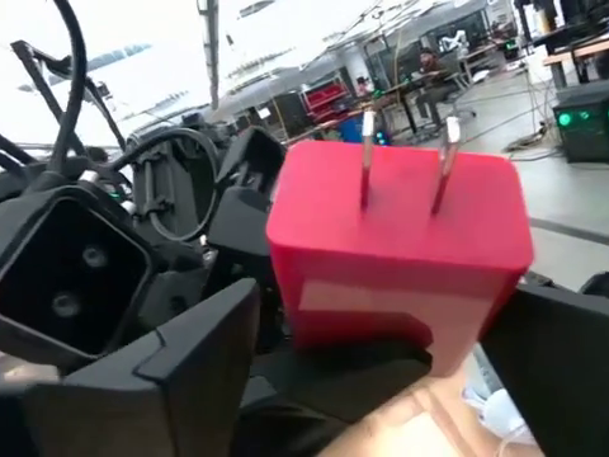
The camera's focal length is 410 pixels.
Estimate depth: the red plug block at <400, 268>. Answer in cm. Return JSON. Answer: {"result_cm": 7.4}
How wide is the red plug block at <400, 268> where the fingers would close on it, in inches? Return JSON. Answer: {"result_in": 1.8}
